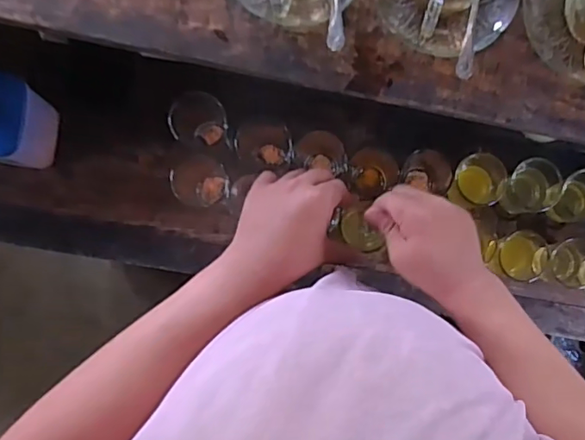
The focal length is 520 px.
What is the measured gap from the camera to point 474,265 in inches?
19.71

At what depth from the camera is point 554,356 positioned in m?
0.440

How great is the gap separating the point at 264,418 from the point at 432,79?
37.7 cm

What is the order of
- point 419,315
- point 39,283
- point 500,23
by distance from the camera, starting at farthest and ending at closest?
point 39,283, point 500,23, point 419,315

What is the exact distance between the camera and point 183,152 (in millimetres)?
678

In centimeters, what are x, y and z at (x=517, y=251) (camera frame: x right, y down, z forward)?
(28.3, 3.9, 61.6)

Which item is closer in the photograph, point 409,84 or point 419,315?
point 419,315

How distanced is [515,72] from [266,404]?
16.02 inches

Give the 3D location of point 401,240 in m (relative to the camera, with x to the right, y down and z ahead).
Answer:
(0.110, 0.021, 0.505)

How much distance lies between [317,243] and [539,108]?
26.0cm

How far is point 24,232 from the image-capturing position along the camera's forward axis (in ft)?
2.295

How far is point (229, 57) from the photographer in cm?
54.8

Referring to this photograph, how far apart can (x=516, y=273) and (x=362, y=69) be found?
1.023ft

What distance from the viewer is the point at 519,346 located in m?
0.451

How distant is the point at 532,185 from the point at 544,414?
30.4cm

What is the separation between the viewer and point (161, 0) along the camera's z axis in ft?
1.832

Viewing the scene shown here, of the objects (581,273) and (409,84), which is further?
(581,273)

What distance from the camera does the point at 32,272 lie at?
4.925ft

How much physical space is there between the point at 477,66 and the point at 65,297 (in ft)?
4.333

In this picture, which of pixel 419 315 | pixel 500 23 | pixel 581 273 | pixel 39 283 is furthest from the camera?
pixel 39 283

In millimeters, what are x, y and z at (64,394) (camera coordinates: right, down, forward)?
(-175, 141, 432)

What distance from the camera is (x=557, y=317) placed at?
0.622 meters
